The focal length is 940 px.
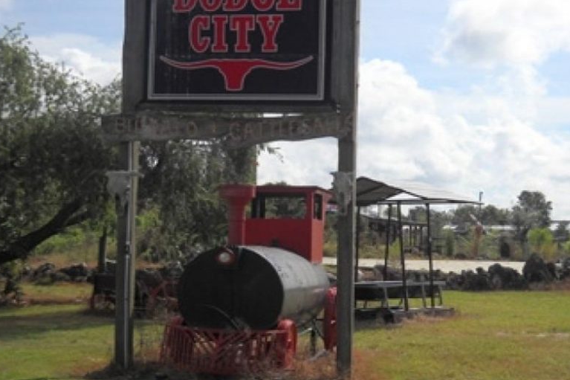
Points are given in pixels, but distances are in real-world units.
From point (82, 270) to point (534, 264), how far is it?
539 inches

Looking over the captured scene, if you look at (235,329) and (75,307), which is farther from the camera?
(75,307)

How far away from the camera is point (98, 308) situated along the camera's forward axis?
19775 mm

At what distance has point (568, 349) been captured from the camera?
519 inches

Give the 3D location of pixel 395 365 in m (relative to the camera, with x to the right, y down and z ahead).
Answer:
(1.37, 2.18, 11.70)

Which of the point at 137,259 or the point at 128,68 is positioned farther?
the point at 137,259

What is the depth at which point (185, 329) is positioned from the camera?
10.6 meters

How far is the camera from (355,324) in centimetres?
1715

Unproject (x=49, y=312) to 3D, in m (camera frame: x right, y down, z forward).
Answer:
(-4.89, 2.55, 19.70)

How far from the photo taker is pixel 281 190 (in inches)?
526

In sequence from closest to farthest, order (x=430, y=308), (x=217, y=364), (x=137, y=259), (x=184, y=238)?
(x=217, y=364) → (x=430, y=308) → (x=184, y=238) → (x=137, y=259)

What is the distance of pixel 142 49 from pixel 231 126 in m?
1.47

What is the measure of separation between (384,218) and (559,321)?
1799 cm

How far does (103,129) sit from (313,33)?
9.09 feet

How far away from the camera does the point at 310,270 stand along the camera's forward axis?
11.9m

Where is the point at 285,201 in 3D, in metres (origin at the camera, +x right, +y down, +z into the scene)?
(0.00, 0.26, 22.34)

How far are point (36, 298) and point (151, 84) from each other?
525 inches

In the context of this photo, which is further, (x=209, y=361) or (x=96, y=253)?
(x=96, y=253)

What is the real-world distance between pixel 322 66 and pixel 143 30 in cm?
226

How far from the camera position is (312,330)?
12.6 meters

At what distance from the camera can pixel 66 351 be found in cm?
1298

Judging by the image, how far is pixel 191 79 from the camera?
11.1 m

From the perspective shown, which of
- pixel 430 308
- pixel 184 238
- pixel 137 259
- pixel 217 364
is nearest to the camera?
pixel 217 364
